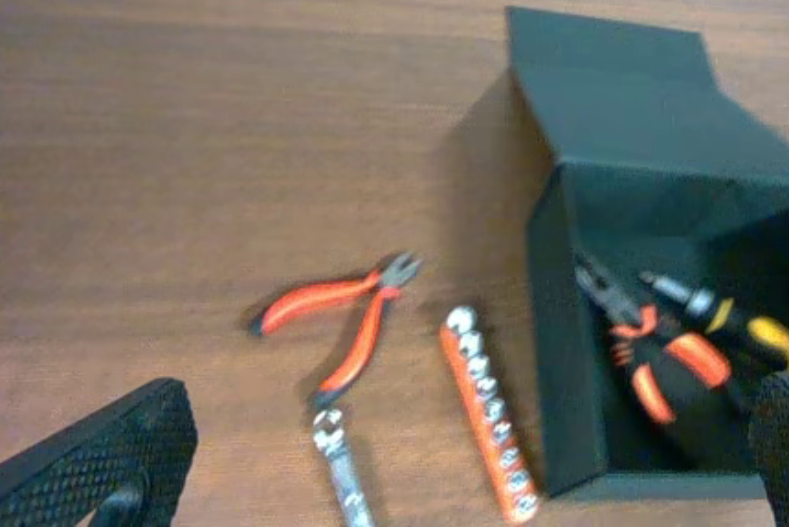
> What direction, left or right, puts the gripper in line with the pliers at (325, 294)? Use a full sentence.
With the gripper as reference, the pliers at (325, 294) sits to the left.
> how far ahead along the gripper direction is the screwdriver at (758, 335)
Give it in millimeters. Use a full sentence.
The gripper's remaining advance to be level with the screwdriver at (758, 335) is 236 mm.
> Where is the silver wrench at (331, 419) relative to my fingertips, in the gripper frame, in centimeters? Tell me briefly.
You'd move 8.1 cm left, 18.7 cm down and 17.4 cm forward.
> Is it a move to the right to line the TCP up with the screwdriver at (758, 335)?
Yes.
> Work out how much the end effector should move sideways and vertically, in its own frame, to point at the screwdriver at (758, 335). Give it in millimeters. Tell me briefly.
Shift 184 mm right and 177 mm down.
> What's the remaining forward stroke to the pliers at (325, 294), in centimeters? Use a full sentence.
Only counting the approach direction, the pliers at (325, 294) is forward of the fingertip plane by 23.1 cm.
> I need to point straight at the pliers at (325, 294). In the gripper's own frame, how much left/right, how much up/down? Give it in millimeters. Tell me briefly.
Move 92 mm left and 142 mm down.
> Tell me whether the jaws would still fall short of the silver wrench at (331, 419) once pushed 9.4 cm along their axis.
Yes.
